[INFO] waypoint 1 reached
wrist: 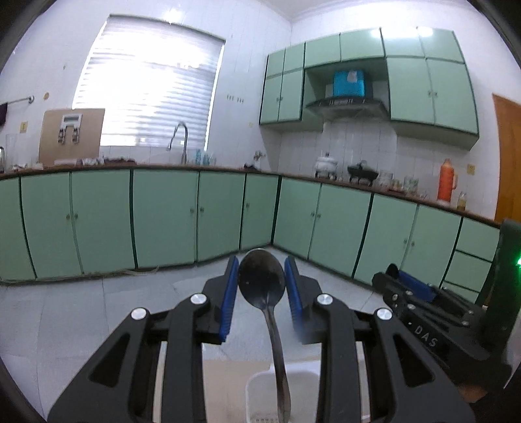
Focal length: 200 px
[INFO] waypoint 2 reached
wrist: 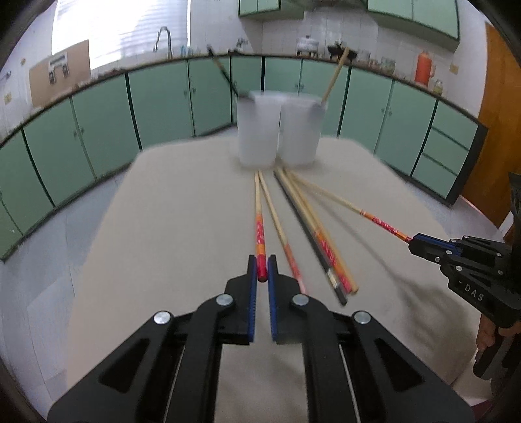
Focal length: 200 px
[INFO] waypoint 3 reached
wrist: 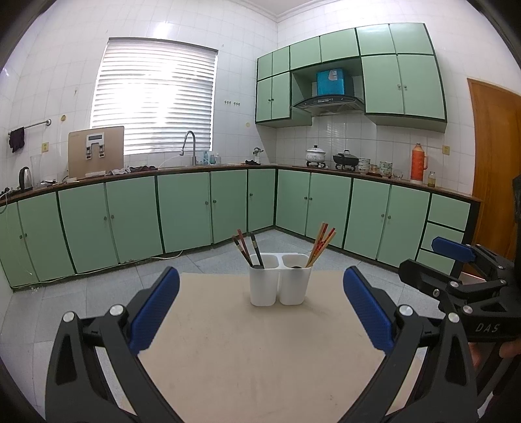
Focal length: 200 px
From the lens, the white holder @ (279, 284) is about 0.47 m away.
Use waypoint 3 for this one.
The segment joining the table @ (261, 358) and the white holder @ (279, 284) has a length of 0.19 m.
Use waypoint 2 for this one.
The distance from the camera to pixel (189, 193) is 0.29 m.
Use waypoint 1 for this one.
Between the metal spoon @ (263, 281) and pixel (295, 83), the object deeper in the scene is pixel (295, 83).
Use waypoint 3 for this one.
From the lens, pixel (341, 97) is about 1.59 m away.
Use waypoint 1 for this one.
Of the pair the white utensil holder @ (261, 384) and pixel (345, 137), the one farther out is pixel (345, 137).
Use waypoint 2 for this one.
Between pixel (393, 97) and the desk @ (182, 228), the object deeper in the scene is pixel (393, 97).
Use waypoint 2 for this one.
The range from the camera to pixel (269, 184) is 0.31 m.
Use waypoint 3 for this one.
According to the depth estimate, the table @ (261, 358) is 0.31 m from the camera.
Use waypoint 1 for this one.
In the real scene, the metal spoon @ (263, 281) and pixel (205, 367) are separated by 0.25 m, point to point.
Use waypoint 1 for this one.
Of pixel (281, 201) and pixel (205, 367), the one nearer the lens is pixel (205, 367).
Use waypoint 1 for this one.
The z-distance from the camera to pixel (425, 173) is 1.35 m.
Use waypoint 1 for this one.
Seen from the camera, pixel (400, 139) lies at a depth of 1.50 m.
